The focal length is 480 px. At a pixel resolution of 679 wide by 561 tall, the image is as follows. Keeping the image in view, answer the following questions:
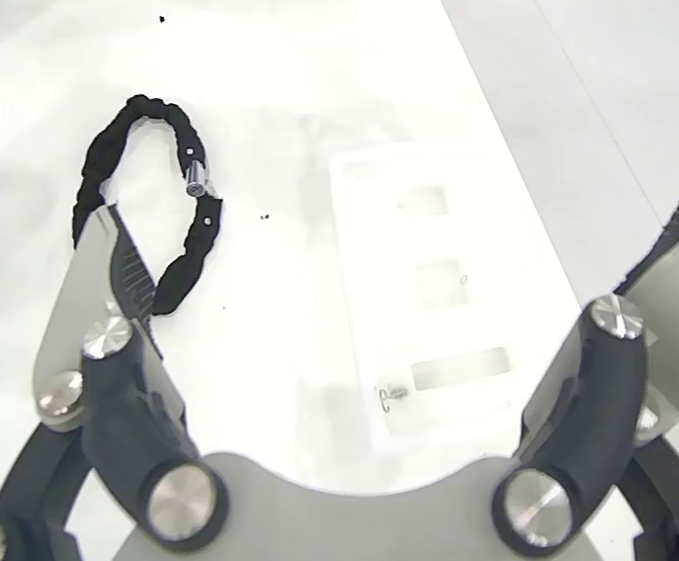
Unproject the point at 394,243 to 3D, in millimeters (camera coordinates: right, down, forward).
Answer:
(56, -37, 501)

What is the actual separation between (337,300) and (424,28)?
39.1cm

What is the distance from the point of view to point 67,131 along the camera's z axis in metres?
0.56

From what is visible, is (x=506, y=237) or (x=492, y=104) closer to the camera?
(x=506, y=237)

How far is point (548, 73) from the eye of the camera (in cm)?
128.5

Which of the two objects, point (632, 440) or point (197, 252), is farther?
point (197, 252)

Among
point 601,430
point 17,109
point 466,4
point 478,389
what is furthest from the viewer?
point 466,4

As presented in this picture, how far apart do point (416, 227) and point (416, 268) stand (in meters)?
0.04

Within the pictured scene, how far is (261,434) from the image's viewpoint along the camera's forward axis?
490mm

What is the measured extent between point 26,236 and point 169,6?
0.34 metres

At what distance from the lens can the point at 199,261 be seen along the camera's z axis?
0.51 meters

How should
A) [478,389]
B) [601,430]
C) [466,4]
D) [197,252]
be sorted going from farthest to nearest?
[466,4] → [197,252] → [478,389] → [601,430]

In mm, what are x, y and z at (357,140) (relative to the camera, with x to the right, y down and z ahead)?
(18, -167, 560)

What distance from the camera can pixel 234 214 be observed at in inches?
21.21

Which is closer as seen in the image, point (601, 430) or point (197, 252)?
point (601, 430)

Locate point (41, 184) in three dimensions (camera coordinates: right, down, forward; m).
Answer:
(-0.336, -0.106, 0.539)

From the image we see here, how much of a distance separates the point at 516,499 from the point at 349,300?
1.491 feet

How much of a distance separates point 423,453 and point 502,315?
15.2 cm

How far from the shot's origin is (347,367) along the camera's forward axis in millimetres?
504

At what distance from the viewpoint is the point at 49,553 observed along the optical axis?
8.4cm

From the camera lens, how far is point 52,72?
57.2cm

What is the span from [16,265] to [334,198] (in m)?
0.34

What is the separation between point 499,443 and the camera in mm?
461
